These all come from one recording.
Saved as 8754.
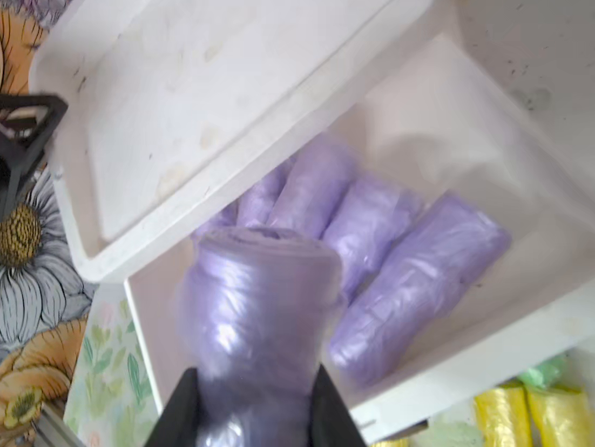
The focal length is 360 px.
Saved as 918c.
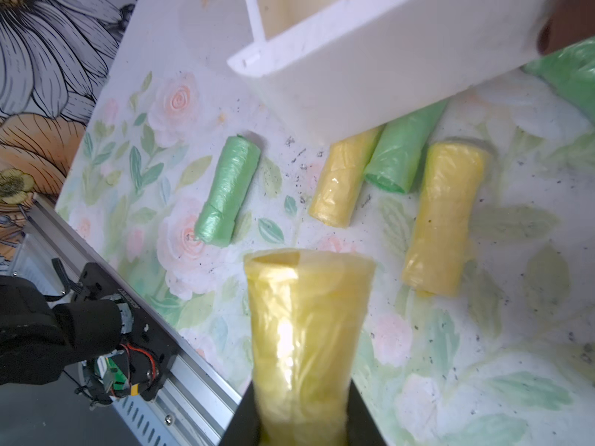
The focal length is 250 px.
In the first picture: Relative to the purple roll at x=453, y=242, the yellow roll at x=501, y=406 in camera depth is farther.
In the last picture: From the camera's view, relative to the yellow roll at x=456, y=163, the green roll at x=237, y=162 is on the left.
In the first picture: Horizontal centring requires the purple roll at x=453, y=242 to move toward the left.
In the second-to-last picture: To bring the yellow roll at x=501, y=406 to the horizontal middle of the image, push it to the left.
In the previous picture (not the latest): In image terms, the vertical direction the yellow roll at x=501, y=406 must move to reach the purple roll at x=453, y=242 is up.
